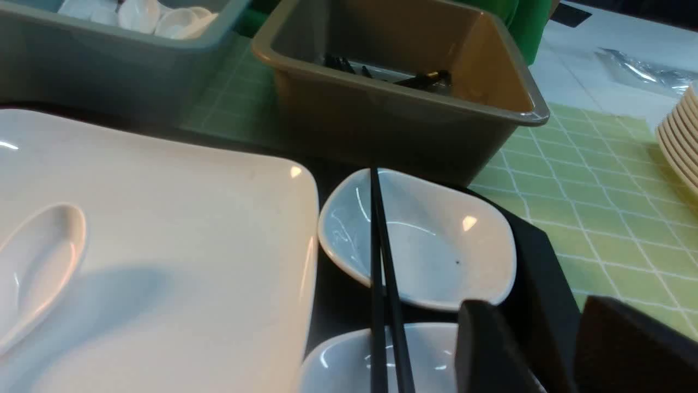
(1) How far away from the viewer does the dishes @ column 431, row 246 sit? I need it in inches. Tell me briefly.
Solution: Close to 13.8 inches.
(2) Judge whether the spot at column 443, row 378 lies more than 20 inches away from the camera. (yes/no)
Solution: no
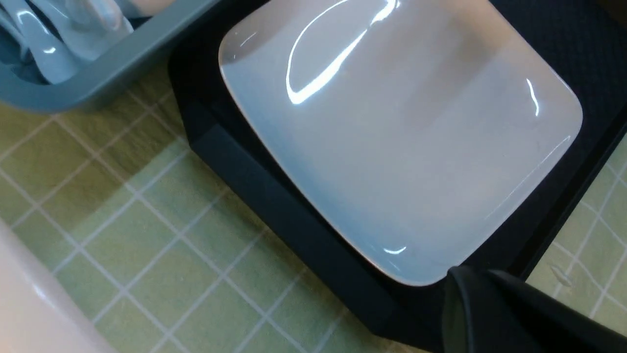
(3) How far away from the viewer does the black tray @ column 275, row 196 sit? I need it in inches. Tell me briefly.
Solution: Close to 12.0 inches.
(4) Judge whether the large white plate @ column 392, row 138 lies more than 7.1 inches away from the camera. (yes/no)
Solution: yes
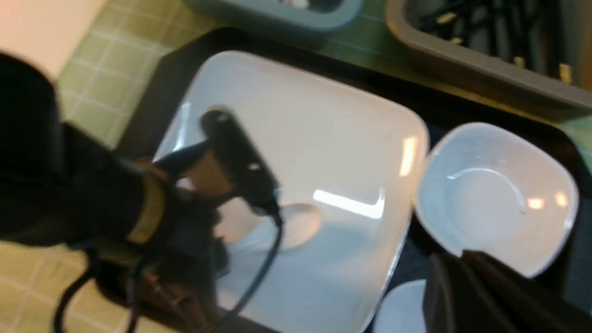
(5) How far away from the viewer does the plate @ column 323, row 133 sit? I need it in inches. Tell me briefly.
Solution: Close to 16.4 inches.
(6) Judge whether the spot at column 391, row 197 lies more than 30 inches away from the camera. (yes/no)
Solution: no
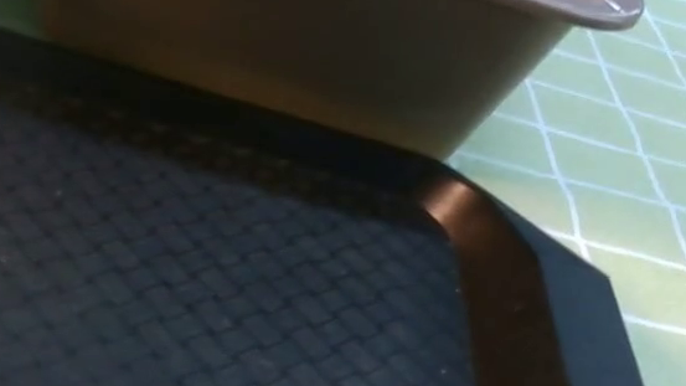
(7) How far away from the viewer does the spot at column 364, row 230 sit? I need it in inches. Tell me briefly.
Solution: Close to 14.8 inches.
(8) Judge whether the spot at column 308, row 142 lies more than 7 inches away from the camera. (yes/no)
Solution: yes
